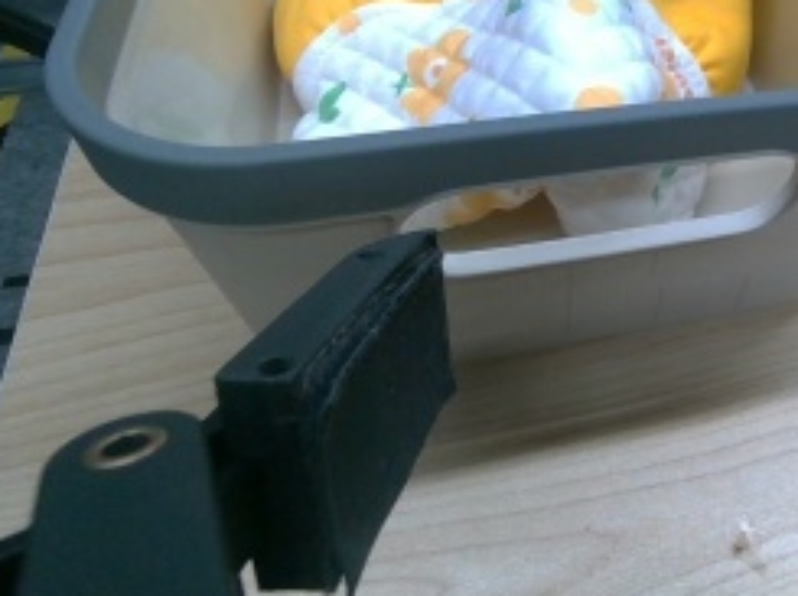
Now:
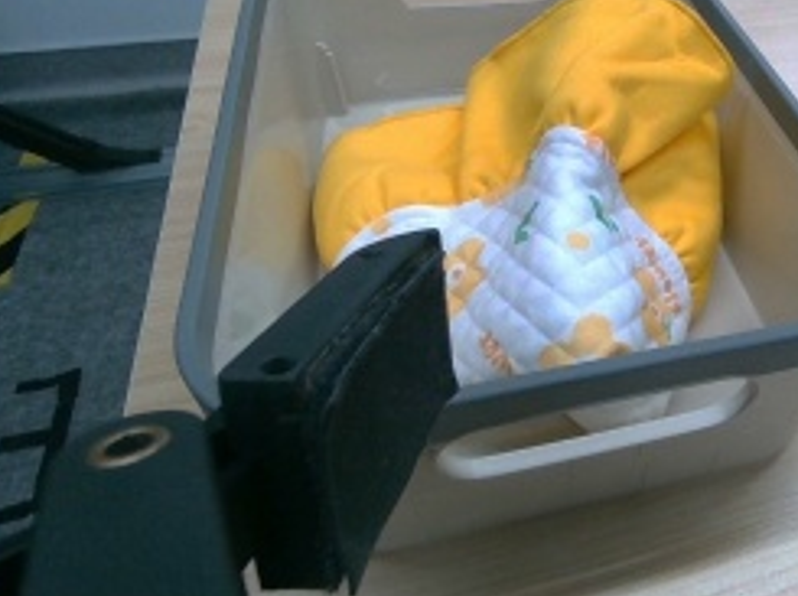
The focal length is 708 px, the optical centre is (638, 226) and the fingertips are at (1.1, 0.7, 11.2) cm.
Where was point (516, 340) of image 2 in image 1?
[503, 114]
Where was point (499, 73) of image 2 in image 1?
out of view
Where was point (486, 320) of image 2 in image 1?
[469, 106]
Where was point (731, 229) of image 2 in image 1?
[760, 58]
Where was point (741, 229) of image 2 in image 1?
[772, 56]
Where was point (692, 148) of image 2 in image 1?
out of view
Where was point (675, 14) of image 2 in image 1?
out of view
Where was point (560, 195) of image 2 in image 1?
out of view
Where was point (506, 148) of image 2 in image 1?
out of view
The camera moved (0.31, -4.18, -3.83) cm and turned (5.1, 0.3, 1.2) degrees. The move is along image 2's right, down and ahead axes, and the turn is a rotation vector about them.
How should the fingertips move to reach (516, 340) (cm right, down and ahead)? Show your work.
In image 1: (503, 114)
Lens distortion: small
Without the rotation = (503, 114) rotated by (-5.1, -0.3, -1.2) degrees = (499, 181)
Shift in y = 181 - 340 = -159 px
Pixels from centre = 181 - 226 = -45 px
Depth = (focal length × move down - pixels from centre × move ahead) / shift = (708 × (-4.18) - (-45) × (-3.83)) / (-159) = (-2959.44 - 172.35) / (-159) = -3131.79 / (-159) = 19.7 cm
Right of the camera = (x - centre x) × depth / focal length = (516 - 638) × 19.7 / 708 = -3.4 cm
Down from the camera = (y - centre y) × depth / focal length = (340 - 226) × 19.7 / 708 = 3.2 cm
Offset = (right, down, depth) - fingertips = (-3.4, 3.2, 19.7) - (1.1, 0.7, 11.2) = (-4.5, 2.5, 8.5) cm
Would closing now pinch that exact spot? no
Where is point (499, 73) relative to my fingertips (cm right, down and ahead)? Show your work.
In image 1: out of view, so can't triangulate
Estimated depth ≈ 29.6 cm
Right of the camera = (x - centre x) × depth / focal length = (499 - 638) × 29.6 / 708 = -5.8 cm
Down from the camera = (y - centre y) × depth / focal length = (73 - 226) × 29.6 / 708 = -6.4 cm
Offset = (right, down, depth) - fingertips = (-5.8, -6.4, 29.6) - (1.1, 0.7, 11.2) = (-6.9, -7.1, 18.4) cm
Would closing now pinch that exact spot? no
